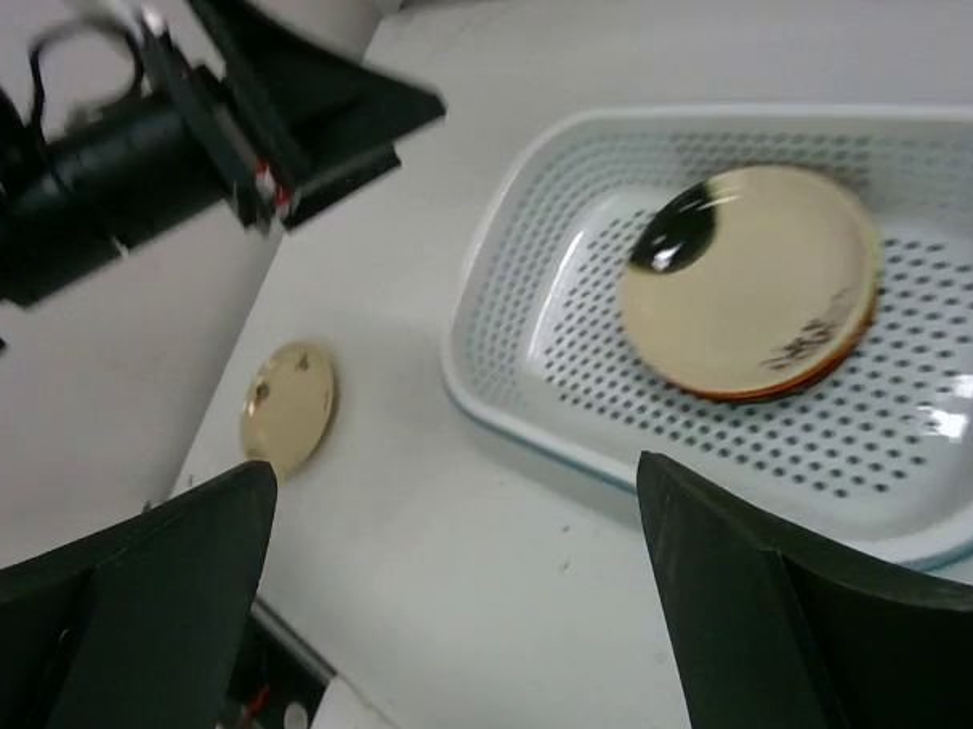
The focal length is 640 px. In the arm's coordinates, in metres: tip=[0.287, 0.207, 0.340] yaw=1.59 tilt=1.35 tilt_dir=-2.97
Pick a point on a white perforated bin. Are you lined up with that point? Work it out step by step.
White perforated bin: at (871, 457)
Spot straight below the gripper: (763, 591)
Gap right in the picture ~ 0.073 m
Gap up in the picture ~ 0.068 m
Picture right, in the arm's axes = (cos(yaw), sin(yaw)) = (cos(1.59), sin(1.59)) = (-0.019, 1.000)
Picture up, in the arm's axes = (-sin(yaw), cos(yaw)) = (-1.000, -0.019)
Move = gap right * picture right + gap up * picture up = 0.073 * (-0.019, 1.000) + 0.068 * (-1.000, -0.019) = (-0.069, 0.072) m
Target = tip + move = (0.287, 0.207) + (-0.069, 0.072) = (0.218, 0.279) m
Distance to move = sqrt((-0.069)**2 + 0.072**2) = 0.100 m
Lined up (within 0.02 m)? 0.100 >= 0.02, so no
